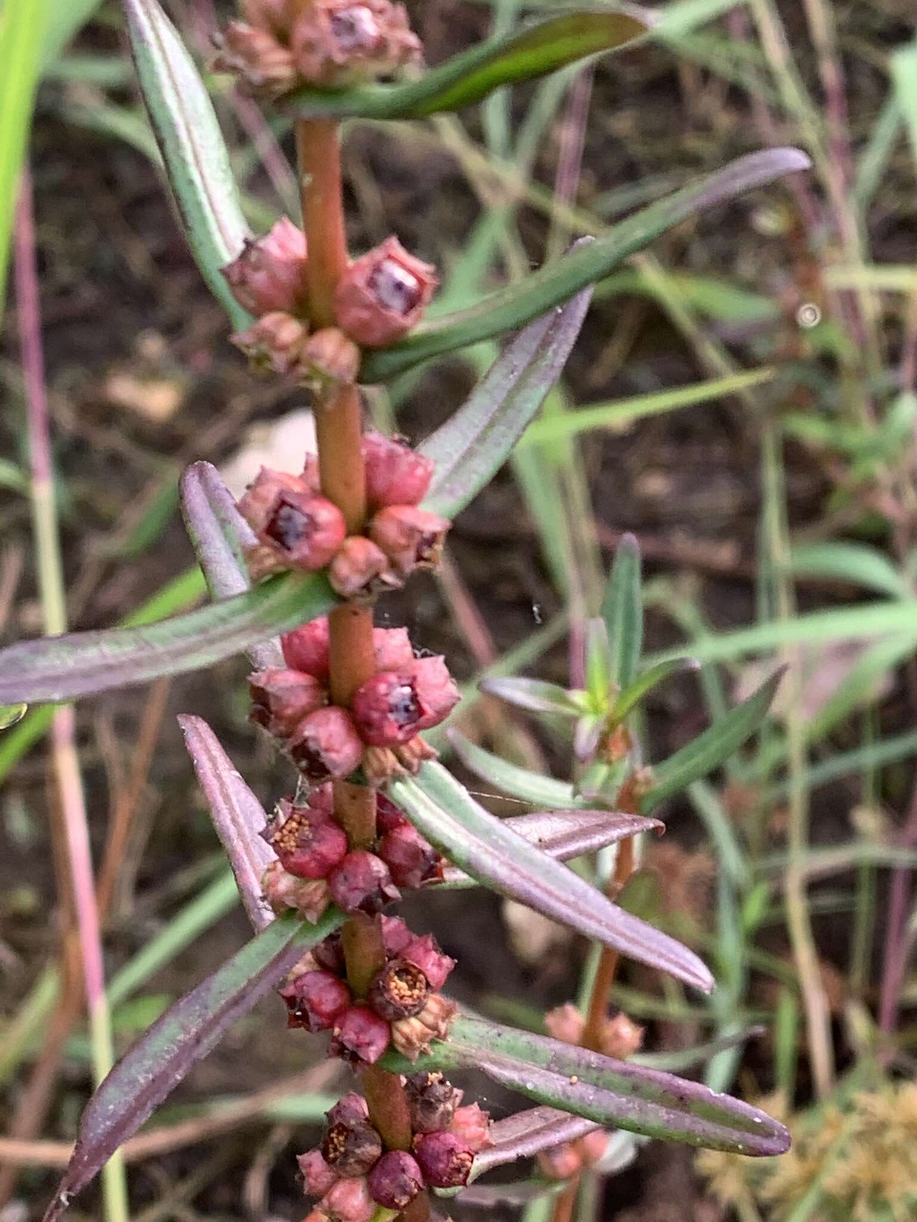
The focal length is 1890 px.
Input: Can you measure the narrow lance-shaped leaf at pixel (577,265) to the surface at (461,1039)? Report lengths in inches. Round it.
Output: 2 in
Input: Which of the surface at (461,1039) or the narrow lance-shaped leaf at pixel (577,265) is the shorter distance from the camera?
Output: the narrow lance-shaped leaf at pixel (577,265)
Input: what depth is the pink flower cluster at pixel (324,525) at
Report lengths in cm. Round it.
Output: 9 cm
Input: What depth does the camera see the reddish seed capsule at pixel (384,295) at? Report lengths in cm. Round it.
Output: 8 cm
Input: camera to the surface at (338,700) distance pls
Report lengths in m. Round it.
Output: 0.09 m
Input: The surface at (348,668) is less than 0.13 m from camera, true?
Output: yes
